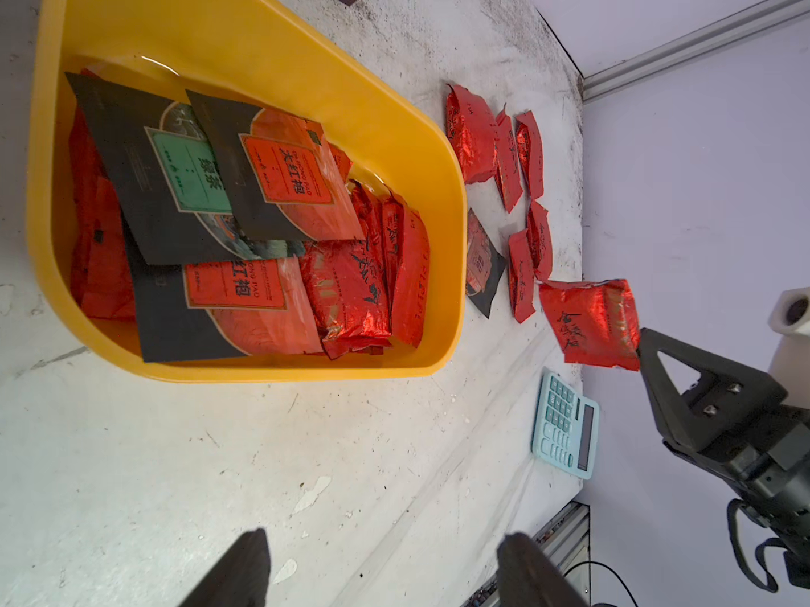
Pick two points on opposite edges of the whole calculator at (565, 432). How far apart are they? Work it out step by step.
Physical span ~ 12.0 cm
Endpoints: (560, 469), (572, 387)
Apparent span = sqrt((572 - 560)**2 + (469 - 387)**2) = 83 px
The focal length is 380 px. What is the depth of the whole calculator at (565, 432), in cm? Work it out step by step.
Depth = focal length * physical span / apparent span = 380 * 12.0 / 83 = 54.9 cm
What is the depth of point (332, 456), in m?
0.285
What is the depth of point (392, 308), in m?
0.251
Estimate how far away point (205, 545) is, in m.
0.219
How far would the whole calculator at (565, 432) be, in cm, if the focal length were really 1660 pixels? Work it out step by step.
Depth = focal length * physical span / apparent span = 1660 * 12.0 / 83 = 240.0 cm
